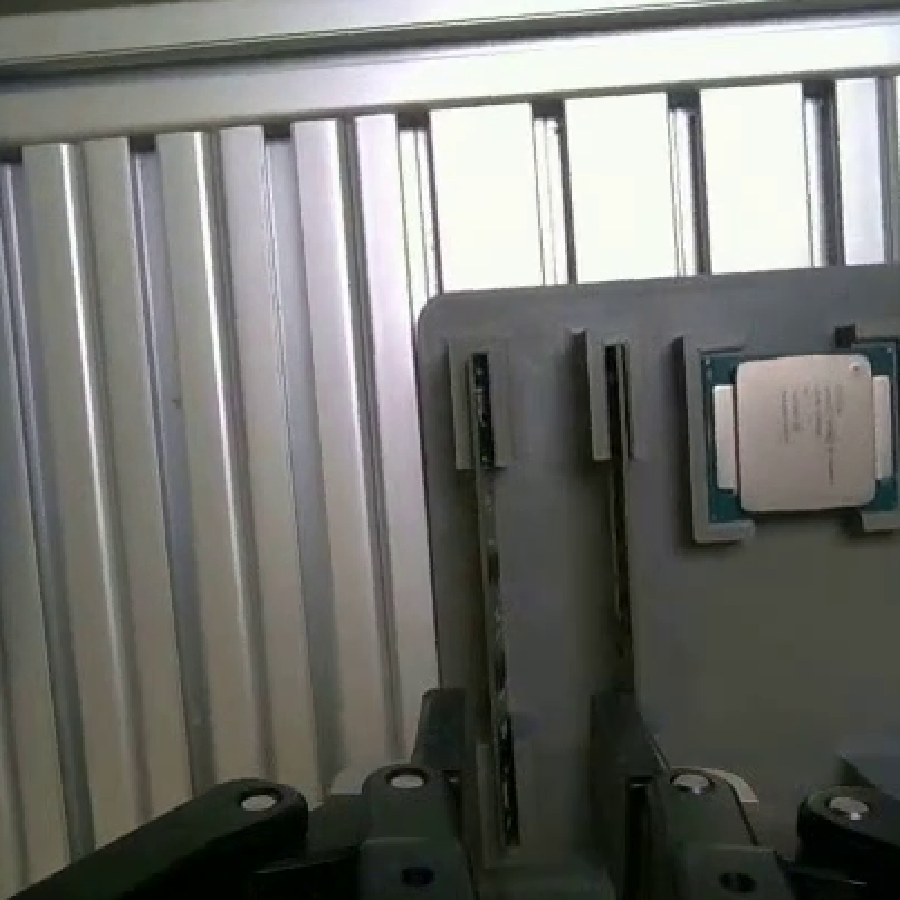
[request] Would a 5.8 centimetres slot accommodate the processor chip widthwise?
[reply] yes
[request] Tell me the distance from the viewpoint to the processor chip. [cm]
[reply] 23.9 centimetres, roughly.
